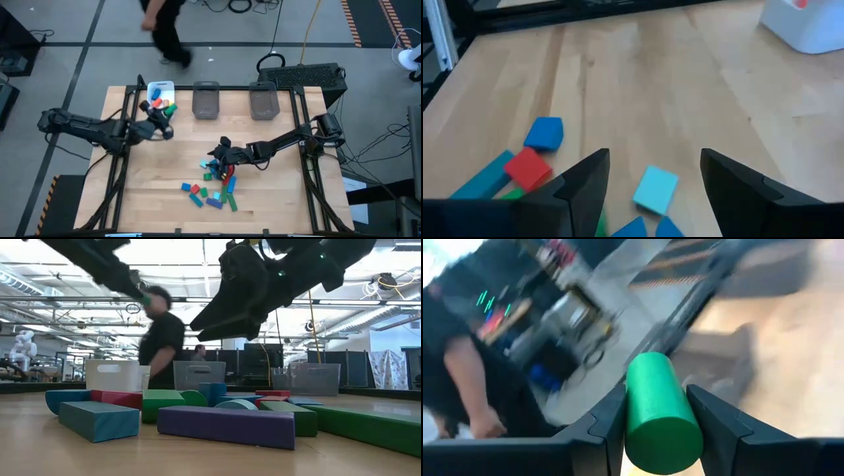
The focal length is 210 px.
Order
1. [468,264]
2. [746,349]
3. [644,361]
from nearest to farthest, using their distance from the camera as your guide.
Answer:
1. [644,361]
2. [746,349]
3. [468,264]

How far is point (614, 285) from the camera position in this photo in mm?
3599

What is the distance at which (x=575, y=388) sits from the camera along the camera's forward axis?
2.17 metres

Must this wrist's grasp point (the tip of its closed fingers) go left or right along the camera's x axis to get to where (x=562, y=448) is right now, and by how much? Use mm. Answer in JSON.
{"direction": "left", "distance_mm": 22}

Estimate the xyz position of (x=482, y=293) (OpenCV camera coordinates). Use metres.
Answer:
(-2.014, -0.874, 2.780)

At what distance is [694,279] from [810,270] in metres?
1.92

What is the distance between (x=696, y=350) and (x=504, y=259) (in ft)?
10.96

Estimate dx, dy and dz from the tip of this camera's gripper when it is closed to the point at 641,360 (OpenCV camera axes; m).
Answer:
(-0.007, -0.019, 0.010)

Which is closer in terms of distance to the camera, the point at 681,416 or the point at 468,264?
the point at 681,416

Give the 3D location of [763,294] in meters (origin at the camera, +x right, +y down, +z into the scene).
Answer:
(0.268, -0.136, 0.442)

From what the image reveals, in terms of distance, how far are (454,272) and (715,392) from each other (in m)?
3.51

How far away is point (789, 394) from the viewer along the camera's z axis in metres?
0.30

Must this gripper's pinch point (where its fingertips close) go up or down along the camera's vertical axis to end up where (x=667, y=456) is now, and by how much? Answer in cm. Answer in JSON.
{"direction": "down", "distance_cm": 1.7}

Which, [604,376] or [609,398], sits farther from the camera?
[604,376]

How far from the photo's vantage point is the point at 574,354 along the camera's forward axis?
2.55 meters

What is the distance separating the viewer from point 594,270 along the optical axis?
12.833ft

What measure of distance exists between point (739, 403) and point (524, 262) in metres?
3.45

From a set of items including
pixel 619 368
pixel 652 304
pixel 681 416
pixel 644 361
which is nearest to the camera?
pixel 681 416

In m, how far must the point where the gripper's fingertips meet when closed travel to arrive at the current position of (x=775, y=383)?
0.29

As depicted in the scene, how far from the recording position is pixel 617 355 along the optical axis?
2.15 m

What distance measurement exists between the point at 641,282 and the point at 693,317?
2587 mm

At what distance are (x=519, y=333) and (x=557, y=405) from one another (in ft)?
3.54

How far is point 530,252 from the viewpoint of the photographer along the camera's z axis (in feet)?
9.79

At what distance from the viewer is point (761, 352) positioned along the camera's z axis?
1.196 feet

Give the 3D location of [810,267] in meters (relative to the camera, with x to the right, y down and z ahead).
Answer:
(0.364, -0.190, 0.436)

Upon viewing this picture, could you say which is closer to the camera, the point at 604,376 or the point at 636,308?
the point at 604,376

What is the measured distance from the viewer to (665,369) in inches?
4.26
